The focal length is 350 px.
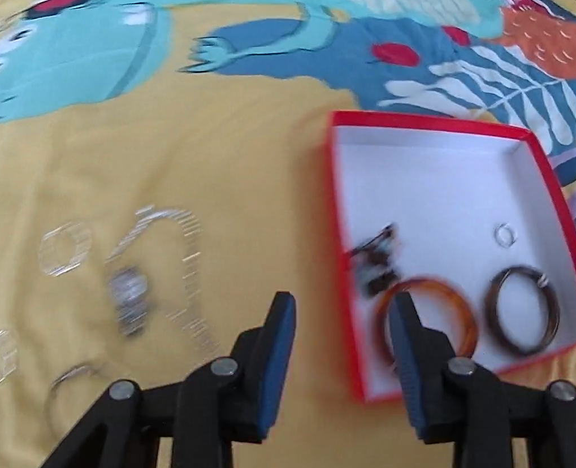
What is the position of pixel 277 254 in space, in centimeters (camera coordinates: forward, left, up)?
(23.6, 0.7, -1.4)

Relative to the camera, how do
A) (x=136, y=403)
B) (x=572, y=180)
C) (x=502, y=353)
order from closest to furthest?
1. (x=136, y=403)
2. (x=502, y=353)
3. (x=572, y=180)

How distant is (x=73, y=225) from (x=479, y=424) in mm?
278

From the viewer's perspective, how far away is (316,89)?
0.311 meters

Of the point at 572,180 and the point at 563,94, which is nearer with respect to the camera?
the point at 572,180

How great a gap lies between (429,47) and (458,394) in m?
0.439

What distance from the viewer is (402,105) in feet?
0.978

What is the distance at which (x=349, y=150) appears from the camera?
0.905ft

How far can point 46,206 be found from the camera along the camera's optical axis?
0.240 metres

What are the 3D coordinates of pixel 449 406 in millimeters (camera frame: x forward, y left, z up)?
(66, -35, -40)

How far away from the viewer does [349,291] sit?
196mm

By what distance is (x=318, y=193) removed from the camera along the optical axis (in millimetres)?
259

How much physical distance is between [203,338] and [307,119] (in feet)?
0.648

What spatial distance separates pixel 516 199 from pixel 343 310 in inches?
7.92

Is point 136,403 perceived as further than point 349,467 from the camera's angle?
No

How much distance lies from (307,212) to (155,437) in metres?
0.198

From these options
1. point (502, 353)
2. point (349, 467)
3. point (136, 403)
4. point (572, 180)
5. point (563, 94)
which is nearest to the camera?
point (136, 403)

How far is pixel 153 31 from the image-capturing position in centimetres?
36.1

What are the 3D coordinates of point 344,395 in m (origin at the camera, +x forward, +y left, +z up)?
(0.195, -0.031, -0.100)

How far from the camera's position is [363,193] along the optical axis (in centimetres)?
25.8

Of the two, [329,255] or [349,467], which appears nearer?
[349,467]

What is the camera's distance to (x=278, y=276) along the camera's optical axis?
0.752 ft

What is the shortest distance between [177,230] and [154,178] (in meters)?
0.051
